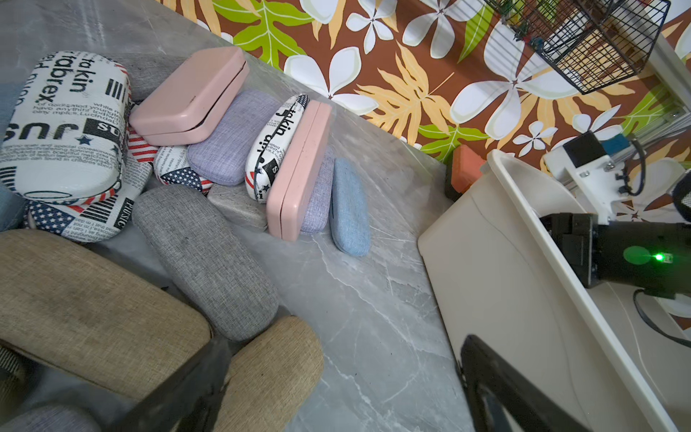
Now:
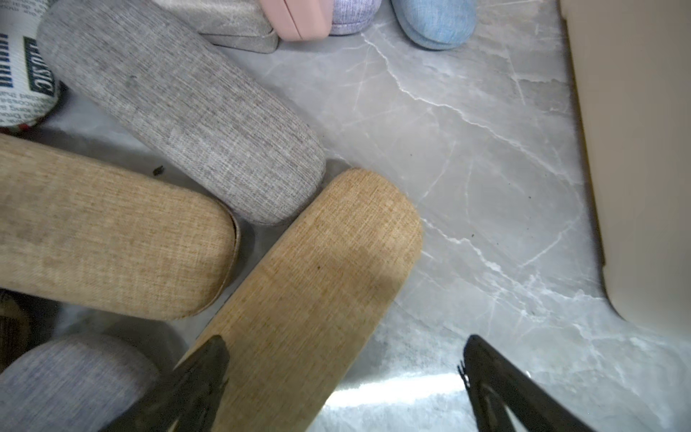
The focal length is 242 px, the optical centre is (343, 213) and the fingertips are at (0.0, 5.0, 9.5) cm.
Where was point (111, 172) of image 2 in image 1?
[153, 289]
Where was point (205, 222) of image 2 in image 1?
[199, 332]
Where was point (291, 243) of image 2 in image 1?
[249, 355]
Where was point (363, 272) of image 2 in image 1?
[286, 383]
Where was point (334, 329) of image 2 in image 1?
[262, 420]
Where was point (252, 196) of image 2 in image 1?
[232, 321]
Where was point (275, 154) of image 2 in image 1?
[253, 298]
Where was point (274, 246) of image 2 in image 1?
[237, 356]
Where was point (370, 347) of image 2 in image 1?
out of view
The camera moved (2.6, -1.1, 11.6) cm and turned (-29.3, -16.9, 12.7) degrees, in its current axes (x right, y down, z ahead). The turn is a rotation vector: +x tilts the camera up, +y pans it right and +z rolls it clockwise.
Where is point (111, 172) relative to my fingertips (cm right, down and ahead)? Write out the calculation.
Same point in image 1: (153, 289)
Lens distortion: small
With the camera's turn undone = (153, 289) rotated by (29.3, 16.9, -12.7) degrees = (260, 186)
Disparity in x = 260 - 111 = 149 px
Pixels from centre = 260 - 343 = -83 px
Depth = (focal length * move right - pixels from centre * move ahead) / disparity = (242 * 2.6 - (-83) * 11.6) / 149 = (629.2 - (-962.8)) / 149 = 1592 / 149 = 10.7 cm
Right of the camera = (x - centre x) * depth / focal length = (111 - 343) * 10.7 / 242 = -10.3 cm
Down from the camera = (y - centre y) * depth / focal length = (172 - 213) * 10.7 / 242 = -1.8 cm
Offset = (right, down, depth) - fingertips = (-10.3, -1.8, 10.7) - (0.0, 5.0, 9.5) = (-10.3, -6.8, 1.2) cm
Is that point where the fingertips would close? no
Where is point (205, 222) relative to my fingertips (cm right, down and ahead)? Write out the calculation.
Same point in image 1: (199, 332)
Lens distortion: small
With the camera's turn undone = (199, 332) rotated by (29.3, 16.9, -12.7) degrees = (305, 211)
Disparity in x = 305 - 205 = 100 px
Pixels from centre = 305 - 343 = -38 px
Depth = (focal length * move right - pixels from centre * move ahead) / disparity = (242 * 2.6 - (-38) * 11.6) / 100 = (629.2 - (-440.8)) / 100 = 1070 / 100 = 10.7 cm
Right of the camera = (x - centre x) * depth / focal length = (205 - 343) * 10.7 / 242 = -6.1 cm
Down from the camera = (y - centre y) * depth / focal length = (222 - 213) * 10.7 / 242 = 0.4 cm
Offset = (right, down, depth) - fingertips = (-6.1, 0.4, 10.7) - (0.0, 5.0, 9.5) = (-6.1, -4.6, 1.2) cm
Is that point where the fingertips would close? no
